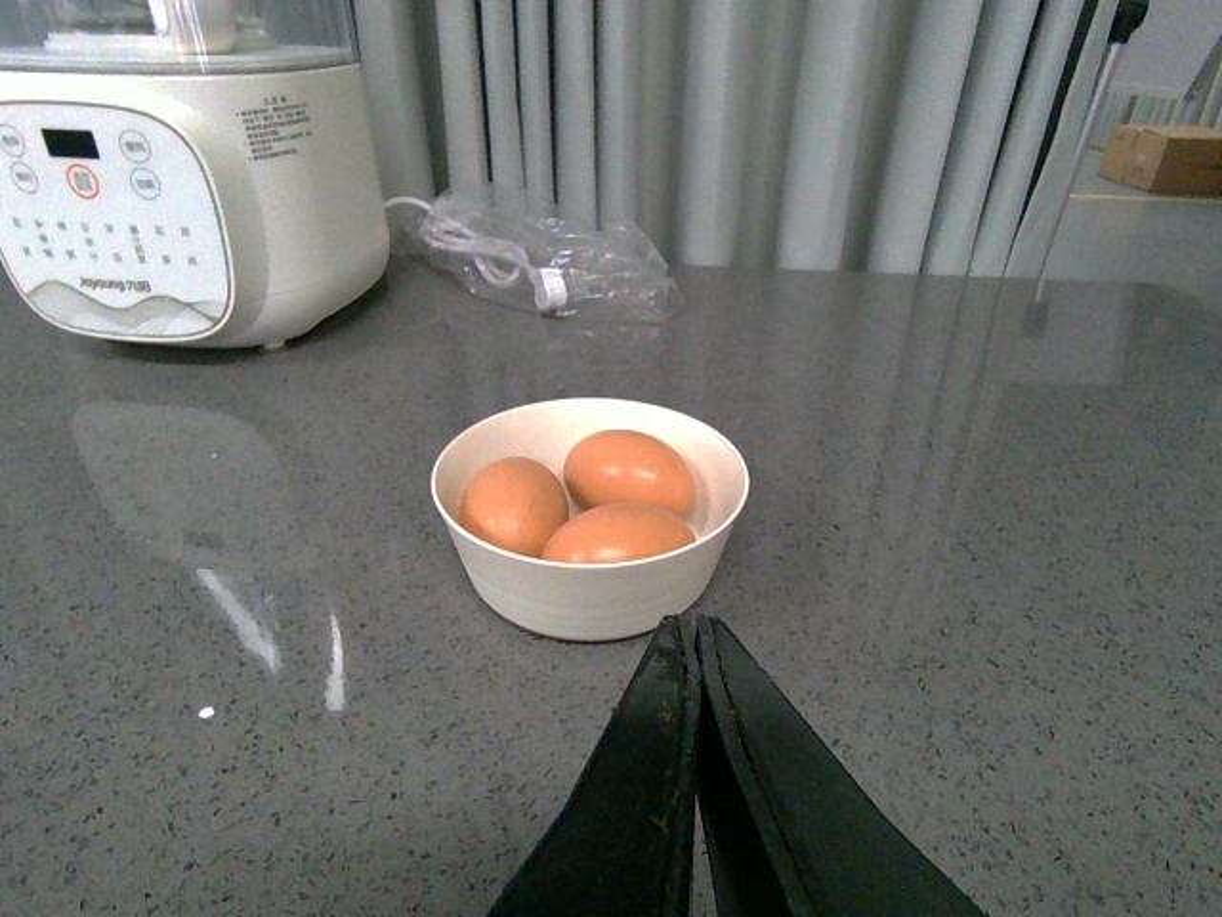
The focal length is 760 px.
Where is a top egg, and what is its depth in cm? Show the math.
Location: (617, 467)
Edges: (564, 464), (691, 477)
Span in pixels = sqrt((691 - 564)^2 + (477 - 464)^2) = 128 px
True span ≈ 5.3 cm
Depth = focal length * true span / span in pixels = 760 * 5.3 / 128 = 31.5 cm
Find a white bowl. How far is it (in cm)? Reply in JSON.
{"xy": [554, 600], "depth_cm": 25.2}
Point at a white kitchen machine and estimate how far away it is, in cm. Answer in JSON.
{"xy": [193, 195], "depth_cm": 41.2}
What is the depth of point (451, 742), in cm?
23.7
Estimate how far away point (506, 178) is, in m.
0.658
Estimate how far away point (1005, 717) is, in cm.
24.7
